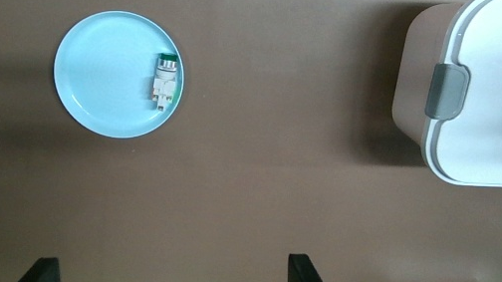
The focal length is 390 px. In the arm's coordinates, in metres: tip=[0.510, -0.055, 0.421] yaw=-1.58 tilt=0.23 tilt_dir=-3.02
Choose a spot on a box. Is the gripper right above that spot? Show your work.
Box: at (476, 105)
Spot straight below the gripper: (184, 74)
Offset right in the image ≈ 0.338 m
Offset up in the image ≈ -0.016 m
Image right, in the arm's axes = (cos(yaw), sin(yaw)) = (cos(-1.58), sin(-1.58)) = (-0.009, -1.000)
Image up, in the arm's axes = (-sin(yaw), cos(yaw)) = (1.000, -0.009)
Move = offset right × image right + offset up × image up = 0.338 × (-0.009, -1.000) + (-0.016) × (1.000, -0.009) = (-0.019, -0.338) m
New position = tip + move = (0.510, -0.055) + (-0.019, -0.338) = (0.491, -0.393) m
Distance to move = √((-0.019)² + (-0.338)²) = 0.339 m
Lined up (within 0.02 m)? 0.339 ≥ 0.02, so no
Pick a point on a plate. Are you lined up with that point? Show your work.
Plate: at (103, 80)
Spot straight below the gripper: (184, 74)
Offset right in the image ≈ -0.119 m
Offset up in the image ≈ -0.008 m
Image right, in the arm's axes = (cos(yaw), sin(yaw)) = (cos(-1.58), sin(-1.58)) = (-0.009, -1.000)
Image up, in the arm's axes = (-sin(yaw), cos(yaw)) = (1.000, -0.009)
Move = offset right × image right + offset up × image up = -0.119 × (-0.009, -1.000) + (-0.008) × (1.000, -0.009) = (-0.007, 0.119) m
New position = tip + move = (0.510, -0.055) + (-0.007, 0.119) = (0.503, 0.064) m
Distance to move = √((-0.007)² + 0.119²) = 0.119 m
Lined up (within 0.02 m)? 0.119 ≥ 0.02, so no
